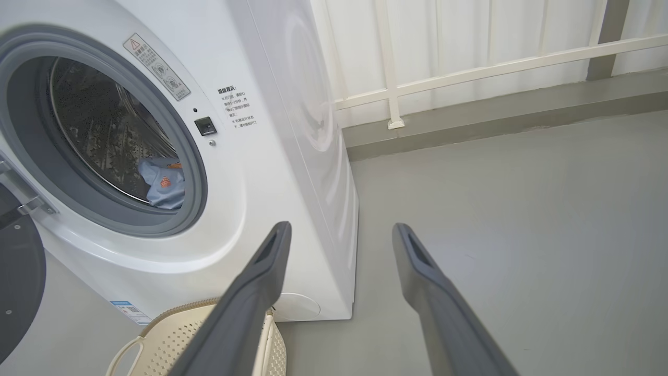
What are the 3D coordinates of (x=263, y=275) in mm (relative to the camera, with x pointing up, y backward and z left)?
(-26, -74, 21)

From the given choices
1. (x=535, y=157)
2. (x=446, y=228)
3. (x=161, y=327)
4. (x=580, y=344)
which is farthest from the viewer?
(x=535, y=157)

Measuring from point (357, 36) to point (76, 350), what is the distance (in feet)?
4.217

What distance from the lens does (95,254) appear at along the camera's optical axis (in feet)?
1.527

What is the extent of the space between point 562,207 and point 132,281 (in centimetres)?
97.8

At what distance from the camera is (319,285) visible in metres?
0.438

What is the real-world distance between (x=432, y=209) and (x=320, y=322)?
0.427 metres

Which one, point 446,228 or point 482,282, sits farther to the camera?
point 446,228

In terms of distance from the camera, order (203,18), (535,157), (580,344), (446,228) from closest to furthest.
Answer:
(203,18) → (580,344) → (446,228) → (535,157)

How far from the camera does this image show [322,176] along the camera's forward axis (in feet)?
1.438

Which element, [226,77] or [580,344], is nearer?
[226,77]

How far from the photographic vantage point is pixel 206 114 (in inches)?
11.99

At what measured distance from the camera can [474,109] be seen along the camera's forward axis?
3.375ft

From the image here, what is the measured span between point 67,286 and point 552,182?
159.1 centimetres

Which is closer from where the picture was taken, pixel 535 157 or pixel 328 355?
pixel 328 355

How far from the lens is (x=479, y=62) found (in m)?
0.943

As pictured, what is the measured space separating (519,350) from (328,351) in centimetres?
32.0

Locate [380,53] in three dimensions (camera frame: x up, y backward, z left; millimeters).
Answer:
(493, -936, -173)

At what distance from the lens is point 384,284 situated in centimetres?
56.3

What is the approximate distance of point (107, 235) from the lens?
45.5cm

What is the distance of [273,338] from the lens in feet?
1.325

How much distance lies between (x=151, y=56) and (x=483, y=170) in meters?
0.874

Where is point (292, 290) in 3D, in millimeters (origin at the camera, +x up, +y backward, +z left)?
(-187, -453, 74)
